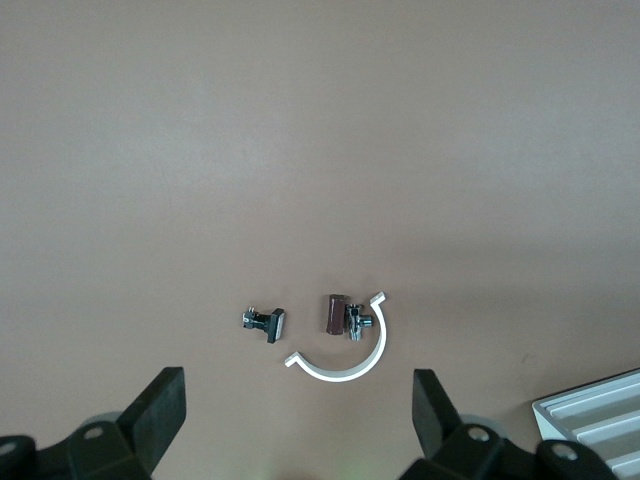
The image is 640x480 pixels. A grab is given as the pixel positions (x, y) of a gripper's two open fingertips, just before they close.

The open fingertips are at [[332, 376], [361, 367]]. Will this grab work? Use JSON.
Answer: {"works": false, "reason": "too_narrow"}

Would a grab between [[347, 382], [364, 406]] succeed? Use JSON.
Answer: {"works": false, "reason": "misses"}

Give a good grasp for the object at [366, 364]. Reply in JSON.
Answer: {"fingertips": [[361, 347], [376, 371]]}

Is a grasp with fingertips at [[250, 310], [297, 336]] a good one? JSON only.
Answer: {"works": false, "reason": "slips"}

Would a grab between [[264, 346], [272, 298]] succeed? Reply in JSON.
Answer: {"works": true}

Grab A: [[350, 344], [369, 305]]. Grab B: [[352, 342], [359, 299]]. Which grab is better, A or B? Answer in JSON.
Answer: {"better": "B", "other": "blocked"}

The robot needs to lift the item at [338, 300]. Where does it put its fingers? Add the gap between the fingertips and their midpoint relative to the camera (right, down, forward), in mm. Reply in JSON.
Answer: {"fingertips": [[333, 336], [358, 300]], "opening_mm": 75, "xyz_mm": [38, 122, 641]}

